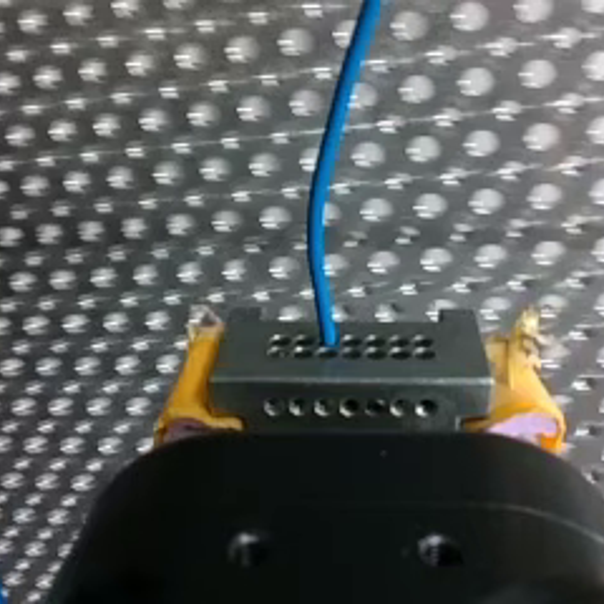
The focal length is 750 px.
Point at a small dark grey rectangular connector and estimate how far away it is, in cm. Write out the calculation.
Position in the image: (403, 373)
Edge pixels: (215, 369), (489, 369)
Span in the image = 489 - 215 = 274 px
True span ≈ 4.2 cm
Distance from the camera = focal length * true span / span in the image = 750 * 4.2 / 274 = 11.5 cm
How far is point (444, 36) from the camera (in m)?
0.251
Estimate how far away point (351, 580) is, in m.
0.066
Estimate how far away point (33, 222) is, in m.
0.317
